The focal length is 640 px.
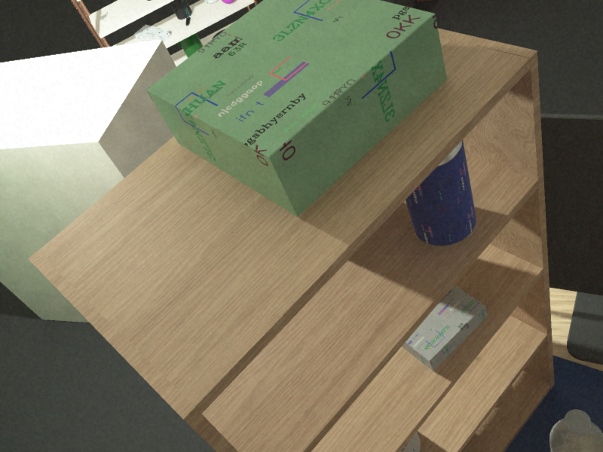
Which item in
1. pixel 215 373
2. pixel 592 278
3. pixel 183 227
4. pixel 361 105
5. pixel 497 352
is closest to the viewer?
pixel 215 373

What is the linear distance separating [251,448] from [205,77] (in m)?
0.34

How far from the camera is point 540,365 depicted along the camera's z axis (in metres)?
0.99

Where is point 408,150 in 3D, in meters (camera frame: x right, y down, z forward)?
(0.091, -0.064, 0.540)

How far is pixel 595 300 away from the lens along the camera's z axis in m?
1.09

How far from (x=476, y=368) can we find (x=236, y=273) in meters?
0.53

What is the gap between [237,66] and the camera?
0.58 metres

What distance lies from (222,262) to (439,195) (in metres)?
0.22

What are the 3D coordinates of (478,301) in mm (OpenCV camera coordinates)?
(212, 91, 763)

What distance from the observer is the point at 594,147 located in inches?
31.41

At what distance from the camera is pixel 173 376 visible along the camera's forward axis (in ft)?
1.52

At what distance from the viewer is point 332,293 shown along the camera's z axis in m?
0.67

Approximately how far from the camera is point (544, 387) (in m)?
1.02

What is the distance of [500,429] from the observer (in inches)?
39.33

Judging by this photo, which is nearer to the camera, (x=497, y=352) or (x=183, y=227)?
(x=183, y=227)

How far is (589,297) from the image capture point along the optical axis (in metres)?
1.10

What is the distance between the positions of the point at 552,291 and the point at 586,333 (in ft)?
0.34

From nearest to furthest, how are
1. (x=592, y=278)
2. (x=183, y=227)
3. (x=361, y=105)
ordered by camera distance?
(x=361, y=105), (x=183, y=227), (x=592, y=278)

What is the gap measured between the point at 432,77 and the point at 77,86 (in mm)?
1327

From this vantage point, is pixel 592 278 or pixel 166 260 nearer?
pixel 166 260

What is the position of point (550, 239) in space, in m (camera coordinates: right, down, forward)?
(0.378, 0.020, 0.964)

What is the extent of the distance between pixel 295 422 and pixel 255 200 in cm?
20.8

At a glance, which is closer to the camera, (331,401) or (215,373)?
(215,373)
